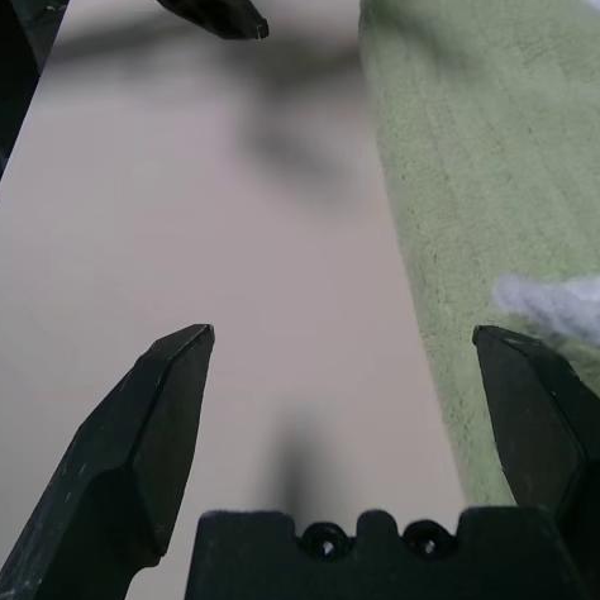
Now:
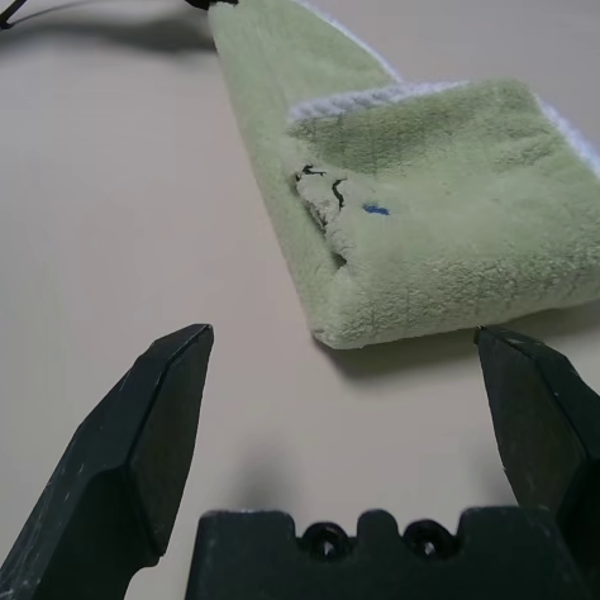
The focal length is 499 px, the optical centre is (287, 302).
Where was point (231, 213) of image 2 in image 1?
[388, 392]
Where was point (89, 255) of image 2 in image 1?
hidden
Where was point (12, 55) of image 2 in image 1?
[130, 74]
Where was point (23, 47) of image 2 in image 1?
[143, 60]
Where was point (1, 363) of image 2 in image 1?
out of view
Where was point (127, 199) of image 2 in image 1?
[246, 350]
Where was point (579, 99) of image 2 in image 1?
out of view
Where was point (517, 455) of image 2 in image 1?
on the gripper
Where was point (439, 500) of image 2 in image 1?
out of view
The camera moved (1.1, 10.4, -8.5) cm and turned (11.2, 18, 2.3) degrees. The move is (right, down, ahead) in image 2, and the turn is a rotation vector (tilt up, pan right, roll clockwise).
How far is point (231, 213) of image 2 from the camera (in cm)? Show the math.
In image 1: (388, 392)
Lens distortion: small
Corrected for the turn = (388, 392) rotated by (-11.2, -18, -2.3) degrees = (236, 495)
Shift in y = 495 - 213 = 282 px
Pixels from centre = 495 - 302 = 193 px
Depth = (focal length * move down - pixels from centre * move ahead) / shift = (499 * 10.4 - 193 * (-8.5)) / 282 = (5189.6 - (-1640.5)) / 282 = 6830.1 / 282 = 24.2 cm
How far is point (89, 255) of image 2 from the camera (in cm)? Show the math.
In image 1: hidden, so can't triangulate
Depth by eye ≈ 21.7 cm
